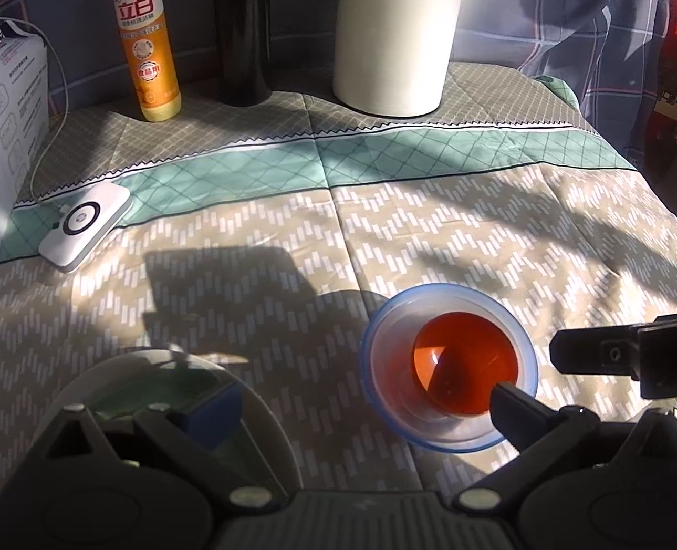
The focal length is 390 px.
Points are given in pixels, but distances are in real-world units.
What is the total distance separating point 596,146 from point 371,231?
0.389m

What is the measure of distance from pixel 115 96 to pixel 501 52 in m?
0.628

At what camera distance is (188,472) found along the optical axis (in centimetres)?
6.7

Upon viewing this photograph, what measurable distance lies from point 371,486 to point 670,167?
1.593m

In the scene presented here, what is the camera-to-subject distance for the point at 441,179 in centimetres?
37.7

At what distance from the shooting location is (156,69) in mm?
379

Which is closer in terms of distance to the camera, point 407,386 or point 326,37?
point 407,386

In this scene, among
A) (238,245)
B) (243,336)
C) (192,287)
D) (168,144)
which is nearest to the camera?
(243,336)

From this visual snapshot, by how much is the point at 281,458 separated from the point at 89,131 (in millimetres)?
491

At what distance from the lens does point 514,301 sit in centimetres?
28.6

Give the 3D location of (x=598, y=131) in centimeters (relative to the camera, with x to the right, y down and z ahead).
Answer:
(63.1, -36.3, 75.9)

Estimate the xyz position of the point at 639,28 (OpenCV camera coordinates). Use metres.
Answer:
(0.693, -0.598, 0.571)

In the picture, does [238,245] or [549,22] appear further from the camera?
[549,22]

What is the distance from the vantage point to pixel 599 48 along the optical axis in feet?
1.800

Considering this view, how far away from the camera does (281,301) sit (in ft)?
0.915

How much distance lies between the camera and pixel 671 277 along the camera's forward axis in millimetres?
311

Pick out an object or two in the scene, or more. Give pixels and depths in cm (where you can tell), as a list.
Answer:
- black flask [242,32]: 38.2 cm
- orange detergent bottle [147,42]: 34.8 cm
- white jug [394,32]: 36.7 cm
- orange bowl [465,363]

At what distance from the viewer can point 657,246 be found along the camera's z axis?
0.342 meters
